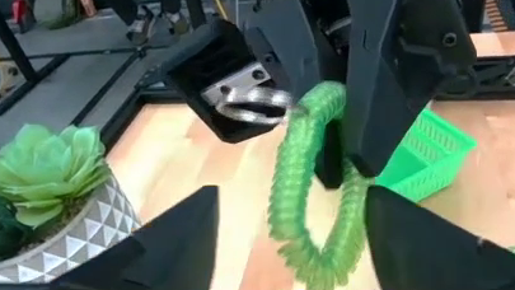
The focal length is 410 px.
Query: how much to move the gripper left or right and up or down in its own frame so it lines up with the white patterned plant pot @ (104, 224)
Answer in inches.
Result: Move the gripper 5.0 inches left and 4.6 inches down.
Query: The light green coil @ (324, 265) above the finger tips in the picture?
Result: No.
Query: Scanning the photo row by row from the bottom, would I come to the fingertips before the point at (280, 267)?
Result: No.
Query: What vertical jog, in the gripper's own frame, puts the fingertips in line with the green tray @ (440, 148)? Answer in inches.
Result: For the arm to point straight at the green tray @ (440, 148), its up/down shift in the gripper's frame is 3.9 inches down.
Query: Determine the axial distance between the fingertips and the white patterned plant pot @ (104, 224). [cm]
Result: Still 17.6 centimeters.
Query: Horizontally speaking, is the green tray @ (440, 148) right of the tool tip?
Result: yes
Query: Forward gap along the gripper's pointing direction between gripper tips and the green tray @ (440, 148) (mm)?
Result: 288 millimeters.
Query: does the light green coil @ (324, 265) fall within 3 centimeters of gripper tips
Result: yes
